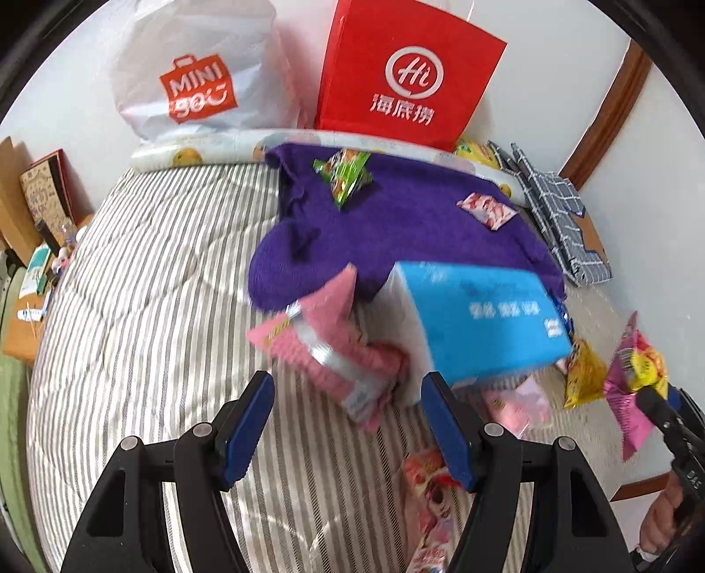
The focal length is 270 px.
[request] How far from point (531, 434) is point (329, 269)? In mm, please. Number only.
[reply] 228
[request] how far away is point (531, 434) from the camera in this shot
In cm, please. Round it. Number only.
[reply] 18
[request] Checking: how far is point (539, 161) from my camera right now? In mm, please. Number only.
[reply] 506
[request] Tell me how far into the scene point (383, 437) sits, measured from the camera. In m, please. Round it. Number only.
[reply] 0.16
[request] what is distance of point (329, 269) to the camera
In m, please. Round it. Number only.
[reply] 0.18
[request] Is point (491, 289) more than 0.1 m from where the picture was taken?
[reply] Yes
